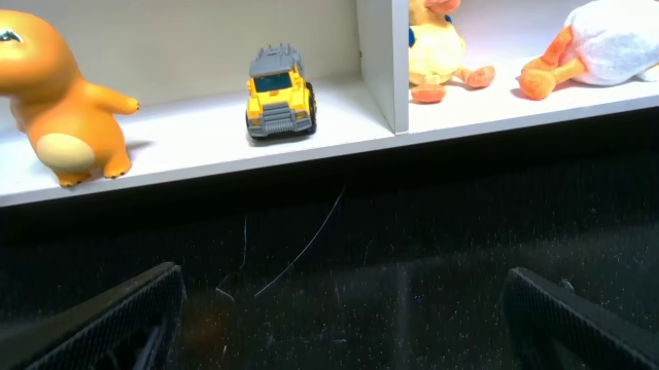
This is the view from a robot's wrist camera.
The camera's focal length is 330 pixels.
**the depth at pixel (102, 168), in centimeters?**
30.0 cm

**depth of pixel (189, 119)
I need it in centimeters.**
39.5 cm

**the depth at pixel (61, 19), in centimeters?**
40.4 cm

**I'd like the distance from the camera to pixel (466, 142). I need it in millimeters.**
464 mm

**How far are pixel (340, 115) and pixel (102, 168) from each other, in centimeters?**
23.1 cm

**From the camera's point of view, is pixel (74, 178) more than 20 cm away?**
yep

